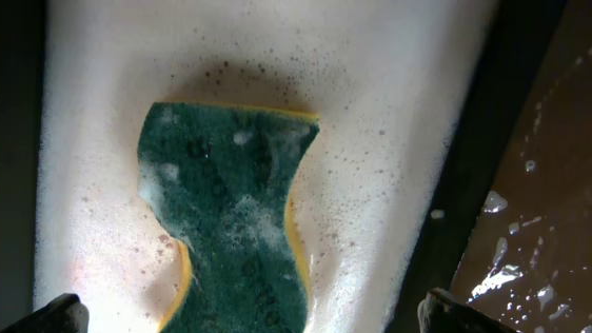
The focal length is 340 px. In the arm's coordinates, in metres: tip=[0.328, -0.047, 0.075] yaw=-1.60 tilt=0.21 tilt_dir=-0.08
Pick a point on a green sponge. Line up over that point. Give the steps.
Green sponge: pixel (220, 152)
Spot straight below the gripper: (252, 239)
Offset right in the picture ≈ -0.013 m
Offset up in the picture ≈ 0.037 m
Picture right, in the arm's axes = (cos(yaw), sin(yaw)) = (cos(-1.60), sin(-1.60)) = (-0.029, -1.000)
Picture up, in the arm's axes = (-sin(yaw), cos(yaw)) = (1.000, -0.029)
Move = offset right × picture right + offset up × picture up = -0.013 × (-0.029, -1.000) + 0.037 × (1.000, -0.029) = (0.037, 0.012) m
Goal = tip + move = (0.328, -0.047) + (0.037, 0.012) = (0.365, -0.035) m
Length of the move = √(0.037² + 0.012²) = 0.039 m
Lined up to begin with (within 0.02 m)? 0.039 ≥ 0.02, so no
